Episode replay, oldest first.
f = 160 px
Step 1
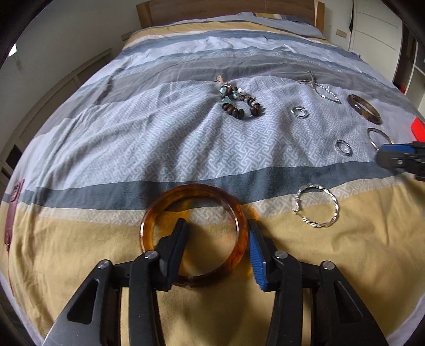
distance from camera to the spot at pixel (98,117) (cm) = 20
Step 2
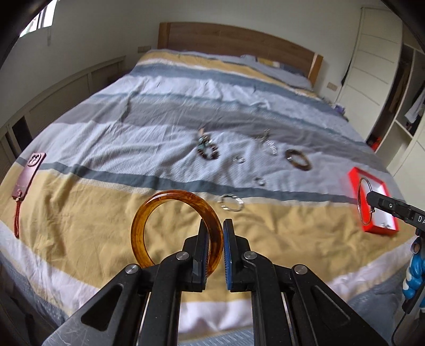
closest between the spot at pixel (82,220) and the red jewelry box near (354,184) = spot at pixel (82,220)
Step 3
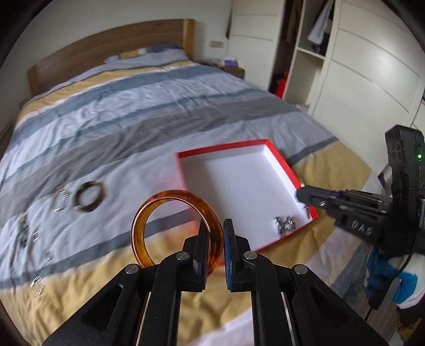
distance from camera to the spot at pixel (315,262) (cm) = 20
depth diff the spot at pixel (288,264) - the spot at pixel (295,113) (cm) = -35
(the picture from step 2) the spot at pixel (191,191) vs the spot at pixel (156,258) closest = spot at pixel (156,258)
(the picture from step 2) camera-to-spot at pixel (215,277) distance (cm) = 19
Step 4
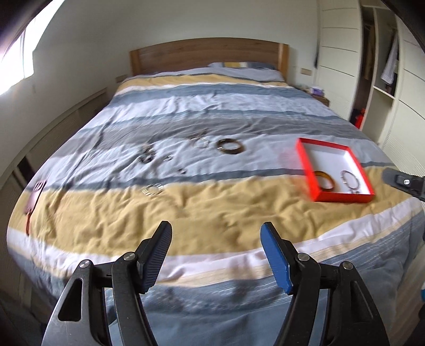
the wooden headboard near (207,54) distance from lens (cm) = 140
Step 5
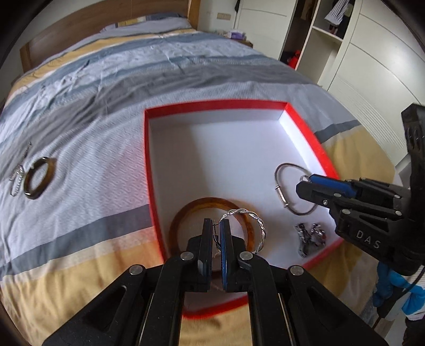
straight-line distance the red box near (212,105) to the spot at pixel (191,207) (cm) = 12
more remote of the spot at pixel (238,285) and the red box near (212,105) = red box near (212,105)
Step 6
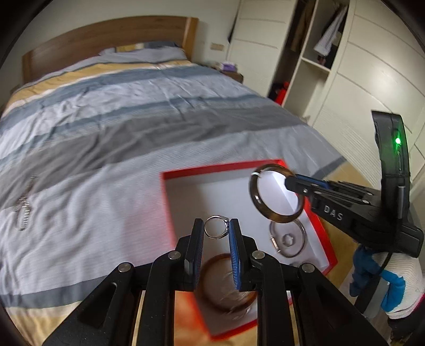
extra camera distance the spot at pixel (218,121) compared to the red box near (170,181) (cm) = 19
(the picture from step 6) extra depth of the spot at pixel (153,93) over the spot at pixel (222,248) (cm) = 30
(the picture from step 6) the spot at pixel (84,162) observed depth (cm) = 23
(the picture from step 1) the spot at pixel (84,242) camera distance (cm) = 10
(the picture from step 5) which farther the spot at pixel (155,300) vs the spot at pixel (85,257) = spot at pixel (85,257)
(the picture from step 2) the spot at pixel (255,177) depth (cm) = 32
